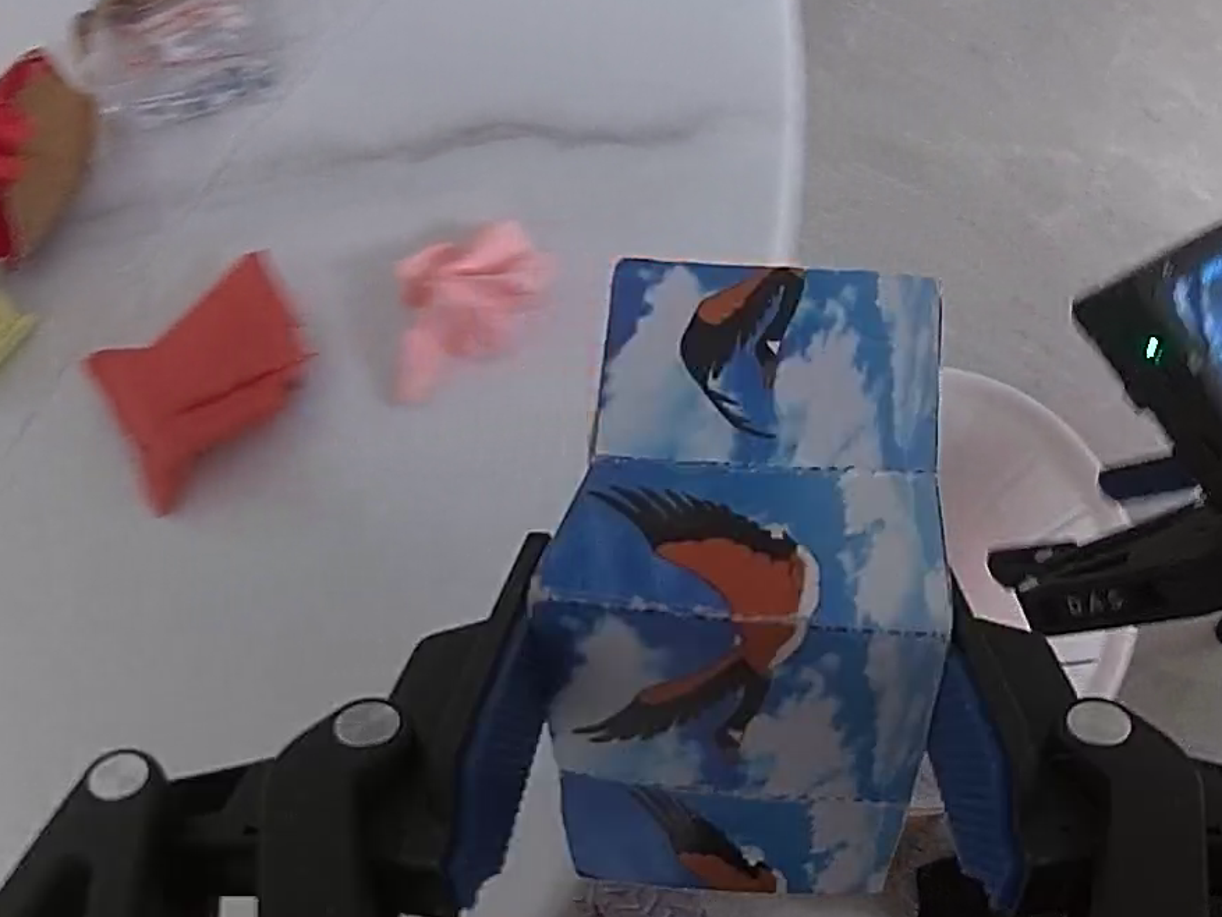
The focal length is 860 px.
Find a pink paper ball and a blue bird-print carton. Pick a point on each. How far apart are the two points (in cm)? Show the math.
Pink paper ball: pixel (466, 303), depth ≈ 23.2 cm
Blue bird-print carton: pixel (758, 567), depth ≈ 10.0 cm
Offset in the image plane ≈ 8.6 cm
Depth offset = 23.2 - 10.0 = 13.2 cm
Straight-line distance = √(offset in the image plane² + depth offset²) = √(8.6² + 13.2²) = 15.8 cm
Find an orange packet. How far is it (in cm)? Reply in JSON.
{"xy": [201, 386], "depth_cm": 21.8}
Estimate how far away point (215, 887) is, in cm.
6.1
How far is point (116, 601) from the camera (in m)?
0.21
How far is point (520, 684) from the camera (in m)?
0.09
